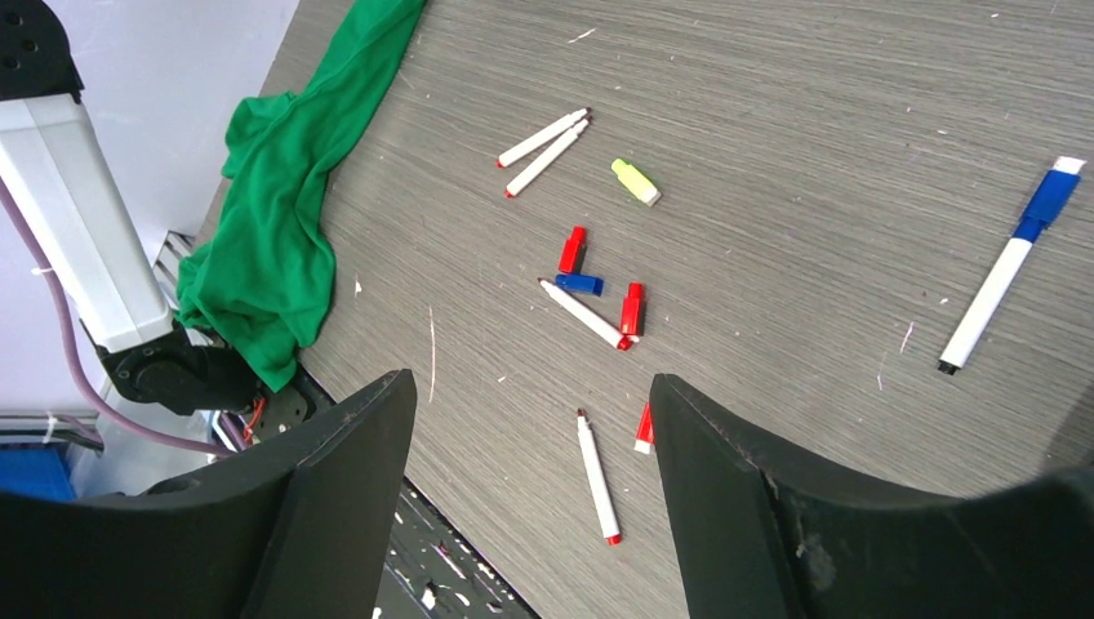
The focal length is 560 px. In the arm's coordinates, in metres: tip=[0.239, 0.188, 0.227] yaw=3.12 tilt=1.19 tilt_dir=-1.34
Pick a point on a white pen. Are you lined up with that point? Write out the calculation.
White pen: at (568, 121)
Where the gripper would land, going straight down: (725, 423)
Offset right in the image ≈ -0.093 m
Offset up in the image ≈ 0.223 m
Image right, in the arm's axes = (cos(yaw), sin(yaw)) = (cos(3.12), sin(3.12)) = (-1.000, 0.022)
Image up, in the arm's axes = (-sin(yaw), cos(yaw)) = (-0.022, -1.000)
Move = offset right * image right + offset up * image up = -0.093 * (-1.000, 0.022) + 0.223 * (-0.022, -1.000) = (0.088, -0.225) m
Target = tip + move = (0.239, 0.188) + (0.088, -0.225) = (0.327, -0.037) m
Length of the move = sqrt(0.088^2 + (-0.225)^2) = 0.242 m
Lined up (within 0.02 m)? 0.242 >= 0.02, so no
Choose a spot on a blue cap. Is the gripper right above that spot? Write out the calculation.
Blue cap: at (576, 283)
Where the gripper would land, going straight down: (725, 423)
Offset right in the image ≈ -0.089 m
Offset up in the image ≈ 0.097 m
Image right, in the arm's axes = (cos(yaw), sin(yaw)) = (cos(3.12), sin(3.12)) = (-1.000, 0.022)
Image up, in the arm's axes = (-sin(yaw), cos(yaw)) = (-0.022, -1.000)
Move = offset right * image right + offset up * image up = -0.089 * (-1.000, 0.022) + 0.097 * (-0.022, -1.000) = (0.087, -0.099) m
Target = tip + move = (0.239, 0.188) + (0.087, -0.099) = (0.326, 0.089) m
Length of the move = sqrt(0.087^2 + (-0.099)^2) = 0.132 m
Lined up (within 0.02 m)? 0.132 >= 0.02, so no
